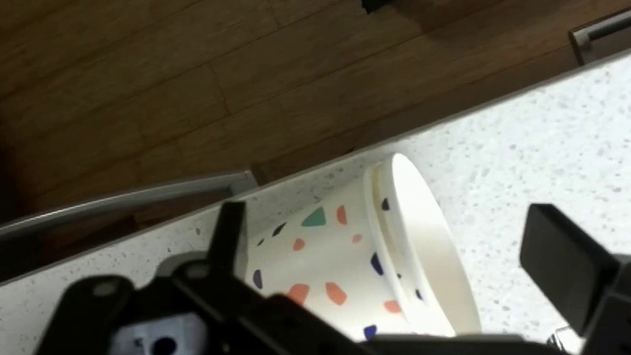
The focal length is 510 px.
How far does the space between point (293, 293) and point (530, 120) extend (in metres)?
0.14

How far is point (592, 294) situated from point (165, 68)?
123.2cm

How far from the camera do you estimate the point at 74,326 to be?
0.09 metres

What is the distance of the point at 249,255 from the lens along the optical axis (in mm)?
223

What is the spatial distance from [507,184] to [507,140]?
0.84 inches

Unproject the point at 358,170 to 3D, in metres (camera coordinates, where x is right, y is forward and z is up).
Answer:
(0.022, 0.263, 0.004)

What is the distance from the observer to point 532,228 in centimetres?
15.8

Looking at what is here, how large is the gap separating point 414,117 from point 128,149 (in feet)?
2.36

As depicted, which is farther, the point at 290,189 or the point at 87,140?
the point at 87,140

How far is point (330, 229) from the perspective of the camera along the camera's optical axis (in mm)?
198

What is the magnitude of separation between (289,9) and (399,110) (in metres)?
0.34

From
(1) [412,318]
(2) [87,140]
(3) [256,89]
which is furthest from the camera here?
(2) [87,140]

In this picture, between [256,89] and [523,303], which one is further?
[256,89]

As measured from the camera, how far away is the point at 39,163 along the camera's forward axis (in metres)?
1.34

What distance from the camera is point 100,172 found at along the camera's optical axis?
1.32m

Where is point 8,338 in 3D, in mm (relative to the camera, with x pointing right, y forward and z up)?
(-194, 315, -102)

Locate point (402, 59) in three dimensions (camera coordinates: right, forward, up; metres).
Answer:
(0.193, 1.148, 0.263)

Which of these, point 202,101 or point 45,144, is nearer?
point 202,101

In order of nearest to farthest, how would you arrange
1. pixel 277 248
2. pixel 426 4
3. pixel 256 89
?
pixel 277 248 → pixel 426 4 → pixel 256 89

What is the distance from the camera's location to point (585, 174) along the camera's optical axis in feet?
0.81

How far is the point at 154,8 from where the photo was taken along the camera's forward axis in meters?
1.22

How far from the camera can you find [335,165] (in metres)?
0.27

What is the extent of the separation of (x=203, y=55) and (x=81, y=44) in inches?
13.05
